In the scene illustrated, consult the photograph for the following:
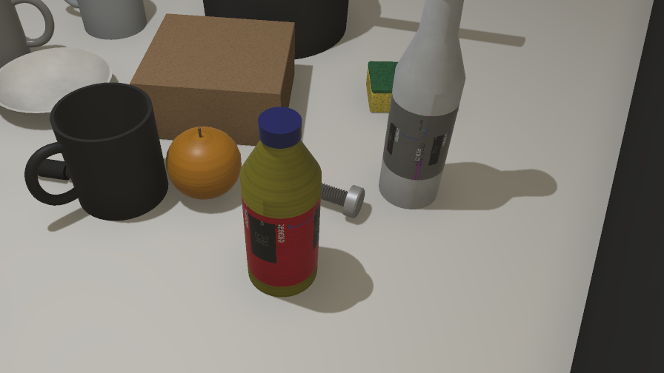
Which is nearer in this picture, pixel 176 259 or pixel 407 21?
pixel 176 259

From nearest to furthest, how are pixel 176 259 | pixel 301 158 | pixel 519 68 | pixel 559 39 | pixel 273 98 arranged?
pixel 301 158 < pixel 176 259 < pixel 273 98 < pixel 519 68 < pixel 559 39

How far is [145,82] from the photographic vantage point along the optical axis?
58.5cm

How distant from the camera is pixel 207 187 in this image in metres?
0.537

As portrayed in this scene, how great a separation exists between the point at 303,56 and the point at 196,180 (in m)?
0.293

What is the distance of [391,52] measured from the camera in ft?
2.562

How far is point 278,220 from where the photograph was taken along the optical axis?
1.405ft

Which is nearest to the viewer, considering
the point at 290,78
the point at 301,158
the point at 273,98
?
the point at 301,158

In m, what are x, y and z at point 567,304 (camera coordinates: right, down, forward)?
(0.202, 0.101, 0.504)

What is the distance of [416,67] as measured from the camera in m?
0.476

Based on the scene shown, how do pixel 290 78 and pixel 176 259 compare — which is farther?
pixel 290 78

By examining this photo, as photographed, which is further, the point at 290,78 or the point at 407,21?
the point at 407,21

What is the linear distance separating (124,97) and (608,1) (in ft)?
2.473

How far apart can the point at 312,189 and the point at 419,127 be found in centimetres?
13.2

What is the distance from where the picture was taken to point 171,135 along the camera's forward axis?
62.8 cm

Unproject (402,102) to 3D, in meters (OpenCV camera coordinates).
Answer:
(0.060, -0.072, 0.500)

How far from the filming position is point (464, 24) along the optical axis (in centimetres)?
84.3

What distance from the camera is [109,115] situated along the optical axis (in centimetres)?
56.1

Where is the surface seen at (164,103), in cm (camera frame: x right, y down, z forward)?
(-17.1, -8.4, 59.9)

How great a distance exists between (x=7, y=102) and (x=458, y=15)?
1.617ft

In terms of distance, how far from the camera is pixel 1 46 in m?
0.673

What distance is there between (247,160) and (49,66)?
0.406m

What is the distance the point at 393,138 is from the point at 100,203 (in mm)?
272
